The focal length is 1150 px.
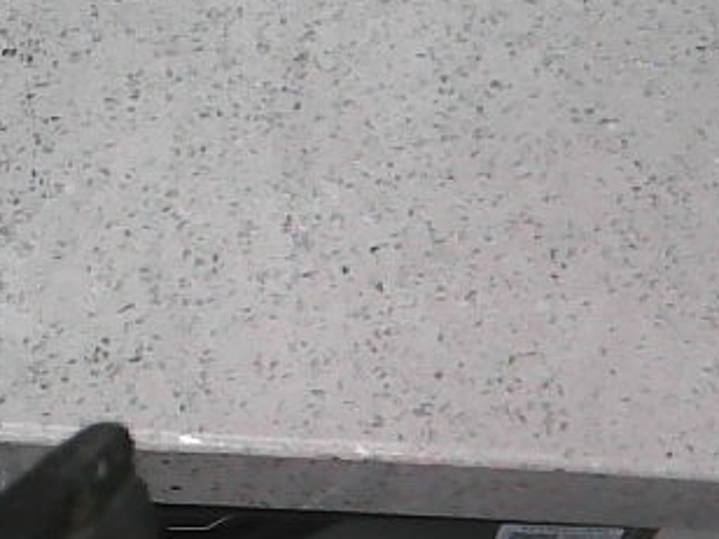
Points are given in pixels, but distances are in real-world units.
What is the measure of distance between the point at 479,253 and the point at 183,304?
7.6 centimetres

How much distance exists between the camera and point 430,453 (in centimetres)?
27.4

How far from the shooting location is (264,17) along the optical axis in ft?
1.11

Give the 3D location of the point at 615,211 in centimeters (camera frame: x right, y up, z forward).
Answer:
(6.9, 1.6, 30.7)

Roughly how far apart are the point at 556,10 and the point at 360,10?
60 millimetres

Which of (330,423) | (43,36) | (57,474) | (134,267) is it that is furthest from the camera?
(43,36)

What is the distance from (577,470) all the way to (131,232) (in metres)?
0.13

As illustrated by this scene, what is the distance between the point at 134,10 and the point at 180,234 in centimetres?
7.9

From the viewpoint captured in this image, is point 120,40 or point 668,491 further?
point 120,40

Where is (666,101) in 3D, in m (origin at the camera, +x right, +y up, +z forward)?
(0.089, 0.049, 0.326)

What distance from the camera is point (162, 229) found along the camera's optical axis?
0.993ft

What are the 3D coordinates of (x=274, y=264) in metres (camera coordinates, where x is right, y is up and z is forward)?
(-0.022, 0.001, 0.298)

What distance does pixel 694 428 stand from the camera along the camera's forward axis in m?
0.28

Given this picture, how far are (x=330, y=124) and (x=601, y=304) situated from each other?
90 millimetres

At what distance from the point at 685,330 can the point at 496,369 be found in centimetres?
5.1

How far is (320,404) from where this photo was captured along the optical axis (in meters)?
0.28

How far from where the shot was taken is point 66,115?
32.0cm

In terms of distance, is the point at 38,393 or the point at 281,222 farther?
the point at 281,222

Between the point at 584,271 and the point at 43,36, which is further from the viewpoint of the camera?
the point at 43,36

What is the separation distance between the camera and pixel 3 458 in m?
0.28

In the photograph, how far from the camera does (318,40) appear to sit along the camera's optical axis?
1.102 ft

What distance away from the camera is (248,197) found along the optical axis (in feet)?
1.01

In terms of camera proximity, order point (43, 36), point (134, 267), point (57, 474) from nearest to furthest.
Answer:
1. point (57, 474)
2. point (134, 267)
3. point (43, 36)
